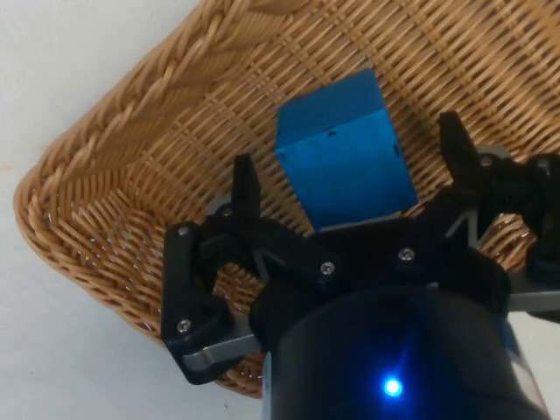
1. What's the z-distance of the blue cube seen at [344, 154] from the camera?
In this image, the depth of the blue cube seen at [344, 154] is roughly 22.3 cm.
2. Depth estimate for point [336, 68], please.
The z-distance from the camera to point [336, 68] is 25.5 cm.
3. For this image, determine the depth of point [507, 104].
The range from the camera to point [507, 104] is 26.0 cm.
